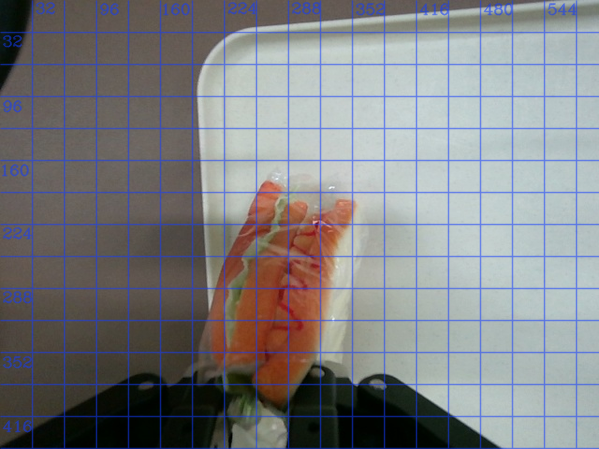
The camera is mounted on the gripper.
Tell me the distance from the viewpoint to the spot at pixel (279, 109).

21.0 cm.

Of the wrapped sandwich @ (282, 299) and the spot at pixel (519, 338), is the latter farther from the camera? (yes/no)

Yes.

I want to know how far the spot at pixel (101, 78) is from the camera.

22.8 cm.

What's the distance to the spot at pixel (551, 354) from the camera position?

20.4 cm.

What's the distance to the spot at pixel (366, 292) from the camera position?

21.6 cm.

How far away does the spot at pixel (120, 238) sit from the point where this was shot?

24.1 cm.

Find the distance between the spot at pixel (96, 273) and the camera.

24.8 cm.

